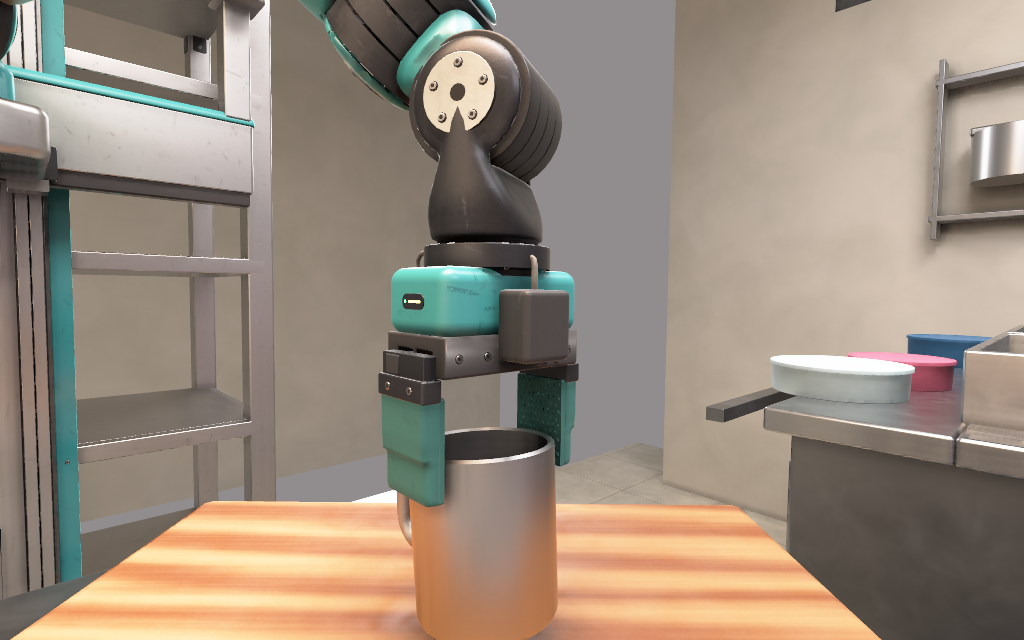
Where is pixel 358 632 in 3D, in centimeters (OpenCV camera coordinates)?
(-9.1, 18.5, 31.4)

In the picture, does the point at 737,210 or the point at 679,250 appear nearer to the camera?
the point at 737,210

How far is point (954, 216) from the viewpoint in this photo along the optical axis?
2049 mm

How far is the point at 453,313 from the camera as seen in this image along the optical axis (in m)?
0.247

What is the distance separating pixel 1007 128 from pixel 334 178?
3.193 meters

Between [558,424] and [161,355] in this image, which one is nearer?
[558,424]

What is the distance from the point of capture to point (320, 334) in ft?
10.781

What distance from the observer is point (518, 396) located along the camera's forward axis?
1.115ft

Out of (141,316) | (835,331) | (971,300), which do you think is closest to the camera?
(971,300)

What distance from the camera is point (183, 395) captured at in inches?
41.12

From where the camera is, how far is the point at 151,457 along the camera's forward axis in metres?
2.710

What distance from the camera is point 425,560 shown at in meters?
0.274

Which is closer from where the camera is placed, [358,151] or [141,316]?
[141,316]

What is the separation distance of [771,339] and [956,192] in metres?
0.939

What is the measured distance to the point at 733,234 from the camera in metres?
2.773

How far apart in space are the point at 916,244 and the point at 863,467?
1.719 metres

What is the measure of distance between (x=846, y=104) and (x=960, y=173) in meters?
0.553

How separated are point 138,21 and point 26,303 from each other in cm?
69.1

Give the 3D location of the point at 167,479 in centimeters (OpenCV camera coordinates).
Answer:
(-180.0, 83.3, 276.3)

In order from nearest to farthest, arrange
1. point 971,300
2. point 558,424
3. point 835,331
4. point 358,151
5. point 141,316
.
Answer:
point 558,424
point 971,300
point 835,331
point 141,316
point 358,151

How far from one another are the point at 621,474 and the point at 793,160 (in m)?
1.996

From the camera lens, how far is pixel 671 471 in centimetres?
307.7

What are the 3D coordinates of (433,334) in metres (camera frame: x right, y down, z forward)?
(-0.038, 0.007, 0.255)
